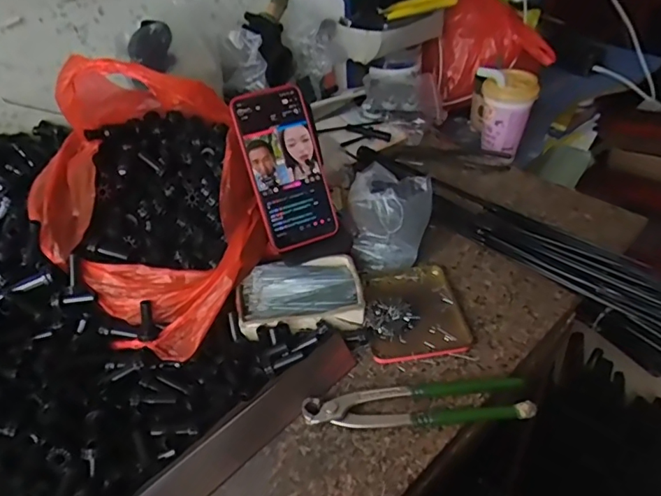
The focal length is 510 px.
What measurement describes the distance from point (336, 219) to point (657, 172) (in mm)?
1332

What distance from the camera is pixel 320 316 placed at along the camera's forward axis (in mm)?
508

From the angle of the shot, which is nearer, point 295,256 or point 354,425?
point 354,425

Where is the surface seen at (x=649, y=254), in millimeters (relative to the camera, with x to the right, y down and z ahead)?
(876, 18, 1399)

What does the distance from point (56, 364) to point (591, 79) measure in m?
1.117

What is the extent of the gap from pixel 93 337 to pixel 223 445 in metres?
0.162

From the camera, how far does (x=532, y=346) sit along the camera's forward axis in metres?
0.503

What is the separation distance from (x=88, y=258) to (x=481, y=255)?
0.428 metres

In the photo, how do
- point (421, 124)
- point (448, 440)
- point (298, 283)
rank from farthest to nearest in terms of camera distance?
point (421, 124), point (298, 283), point (448, 440)

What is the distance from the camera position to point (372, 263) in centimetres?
59.0

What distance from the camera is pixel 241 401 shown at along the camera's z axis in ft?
1.504

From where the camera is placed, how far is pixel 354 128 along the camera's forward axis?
834 mm

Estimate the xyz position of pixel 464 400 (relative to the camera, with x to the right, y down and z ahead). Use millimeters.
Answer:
(121, 139, 462)

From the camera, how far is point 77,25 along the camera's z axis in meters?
0.692

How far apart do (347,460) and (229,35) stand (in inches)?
23.19

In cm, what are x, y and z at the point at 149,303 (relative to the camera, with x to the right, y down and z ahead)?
(-16.7, 5.1, 47.0)

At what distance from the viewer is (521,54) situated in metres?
0.880

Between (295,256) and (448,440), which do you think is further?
(295,256)

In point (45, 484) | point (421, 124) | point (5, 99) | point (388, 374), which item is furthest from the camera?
point (421, 124)

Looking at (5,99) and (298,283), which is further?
(5,99)

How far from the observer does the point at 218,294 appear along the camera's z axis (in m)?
0.484

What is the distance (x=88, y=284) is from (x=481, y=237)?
433 mm

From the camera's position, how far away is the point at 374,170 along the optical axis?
0.607 metres
